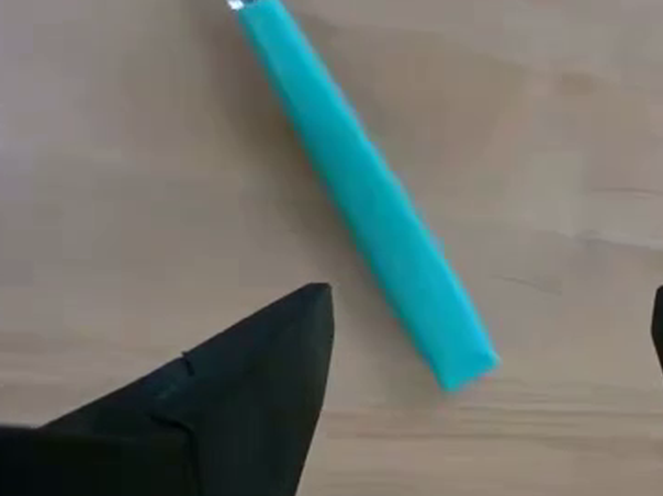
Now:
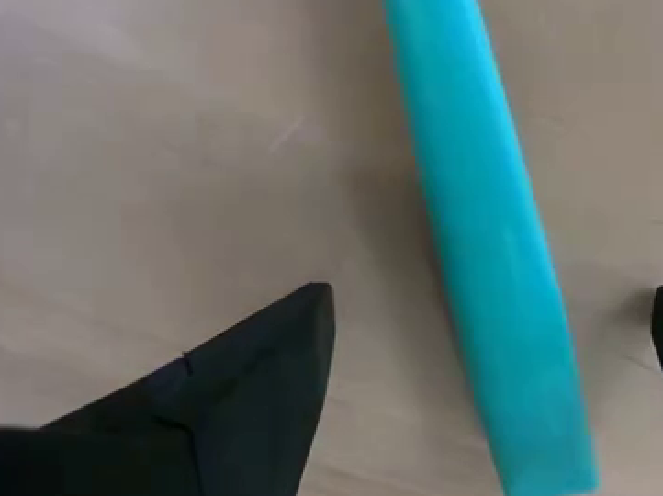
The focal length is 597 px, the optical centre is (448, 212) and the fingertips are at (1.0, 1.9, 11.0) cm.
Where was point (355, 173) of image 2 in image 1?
[278, 202]
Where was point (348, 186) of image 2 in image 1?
[276, 211]
